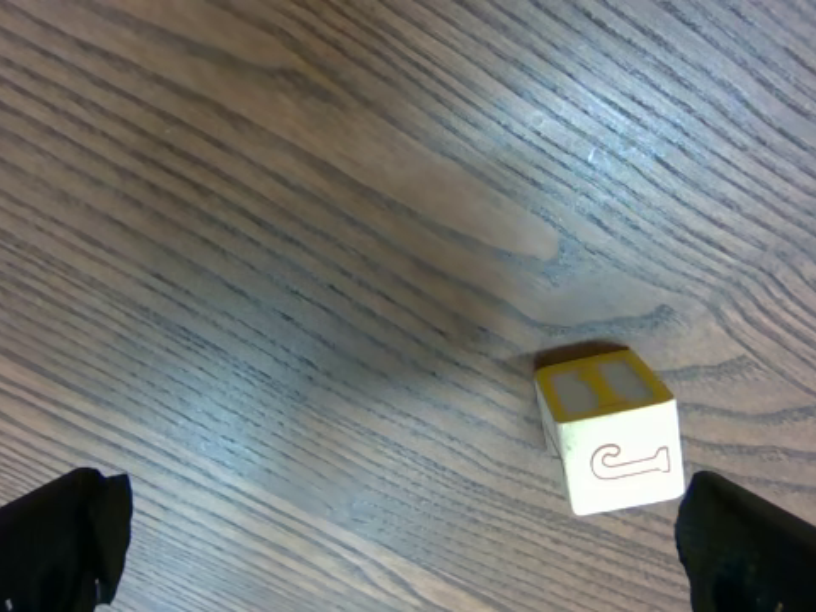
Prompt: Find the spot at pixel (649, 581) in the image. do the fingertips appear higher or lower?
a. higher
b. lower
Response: a.

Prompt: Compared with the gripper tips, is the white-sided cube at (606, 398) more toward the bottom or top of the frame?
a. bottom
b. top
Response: b.

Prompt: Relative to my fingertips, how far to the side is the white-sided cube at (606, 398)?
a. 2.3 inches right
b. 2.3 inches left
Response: a.

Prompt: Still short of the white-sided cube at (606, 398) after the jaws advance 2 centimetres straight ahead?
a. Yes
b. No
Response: a.

